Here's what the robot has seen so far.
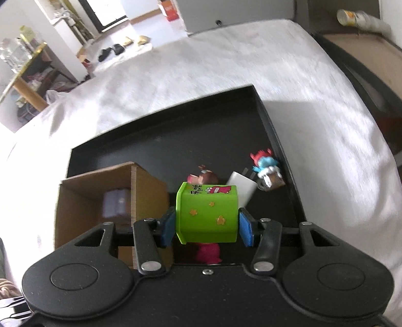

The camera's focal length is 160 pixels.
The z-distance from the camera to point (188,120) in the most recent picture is 262 millimetres.
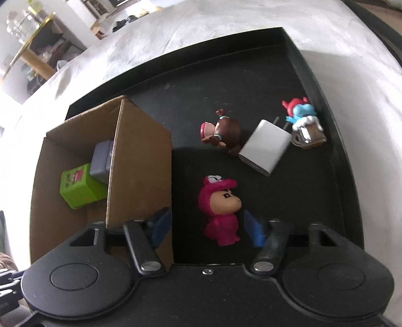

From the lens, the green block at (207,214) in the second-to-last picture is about 124 millimetres away.
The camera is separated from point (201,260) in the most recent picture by 144 millimetres.
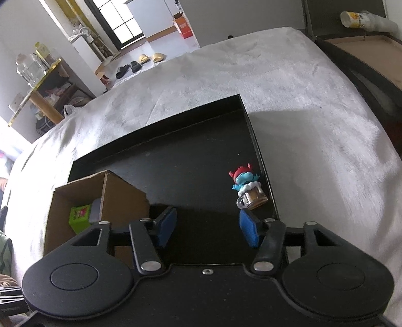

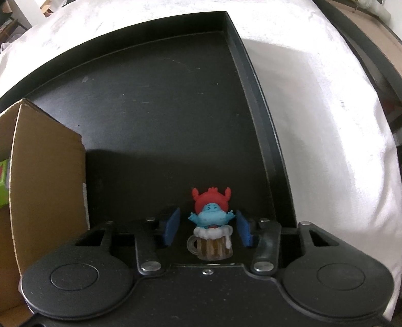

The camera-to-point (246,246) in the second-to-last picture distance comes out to 157 millimetres.
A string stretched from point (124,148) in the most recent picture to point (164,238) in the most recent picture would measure 106 millimetres.
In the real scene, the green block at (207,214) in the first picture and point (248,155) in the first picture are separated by 127 millimetres, point to point.
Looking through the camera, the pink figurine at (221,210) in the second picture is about 131 millimetres away.
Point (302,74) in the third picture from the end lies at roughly 137 millimetres from the camera.
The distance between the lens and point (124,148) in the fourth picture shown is 151 millimetres.
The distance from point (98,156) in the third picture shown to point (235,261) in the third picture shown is 319 millimetres.
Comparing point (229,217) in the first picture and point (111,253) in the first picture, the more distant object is point (229,217) in the first picture.
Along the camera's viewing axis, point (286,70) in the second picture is 152 millimetres out.
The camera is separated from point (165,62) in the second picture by 186 millimetres.
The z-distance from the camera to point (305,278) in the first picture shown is 40 millimetres.
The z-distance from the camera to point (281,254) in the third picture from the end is 59 millimetres.
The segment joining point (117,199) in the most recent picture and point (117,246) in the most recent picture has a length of 77 millimetres.
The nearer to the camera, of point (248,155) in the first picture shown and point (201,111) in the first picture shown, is point (248,155) in the first picture shown.
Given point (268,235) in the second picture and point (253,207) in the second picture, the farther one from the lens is point (253,207) in the second picture.
